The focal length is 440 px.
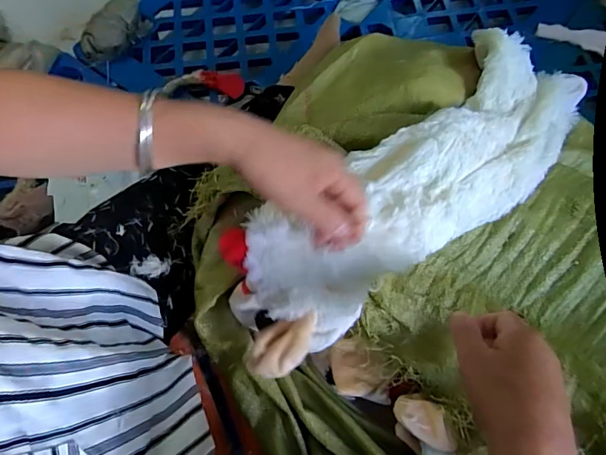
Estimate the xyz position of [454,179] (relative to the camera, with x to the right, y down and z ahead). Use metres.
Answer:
(0.155, -0.049, 0.450)

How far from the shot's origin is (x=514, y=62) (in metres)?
0.551

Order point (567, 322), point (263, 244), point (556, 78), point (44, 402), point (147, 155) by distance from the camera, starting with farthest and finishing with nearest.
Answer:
1. point (556, 78)
2. point (567, 322)
3. point (263, 244)
4. point (147, 155)
5. point (44, 402)

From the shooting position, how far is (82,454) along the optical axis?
31.4cm

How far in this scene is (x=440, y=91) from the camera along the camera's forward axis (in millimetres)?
522

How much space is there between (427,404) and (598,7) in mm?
1312

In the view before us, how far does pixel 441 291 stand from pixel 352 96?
0.260 metres

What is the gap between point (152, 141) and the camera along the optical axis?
1.133 ft

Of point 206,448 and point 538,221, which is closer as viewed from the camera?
point 206,448

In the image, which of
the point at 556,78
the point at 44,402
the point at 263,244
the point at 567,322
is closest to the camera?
the point at 44,402

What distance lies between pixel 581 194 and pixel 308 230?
1.172 ft

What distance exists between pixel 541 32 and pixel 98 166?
122.9 cm

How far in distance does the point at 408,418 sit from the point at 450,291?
152mm

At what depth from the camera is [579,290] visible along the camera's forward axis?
20.21 inches

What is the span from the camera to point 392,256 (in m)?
0.422

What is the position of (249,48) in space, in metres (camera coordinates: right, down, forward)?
(-0.144, -0.480, 1.180)

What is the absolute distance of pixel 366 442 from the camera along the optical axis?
484 mm

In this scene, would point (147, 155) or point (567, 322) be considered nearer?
point (147, 155)

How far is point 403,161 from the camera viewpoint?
0.445 m

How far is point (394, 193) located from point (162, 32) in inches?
39.73

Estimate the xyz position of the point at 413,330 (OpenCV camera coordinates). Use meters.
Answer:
(0.131, 0.123, 0.522)

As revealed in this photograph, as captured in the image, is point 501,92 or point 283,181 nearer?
point 283,181

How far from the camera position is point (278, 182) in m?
0.344
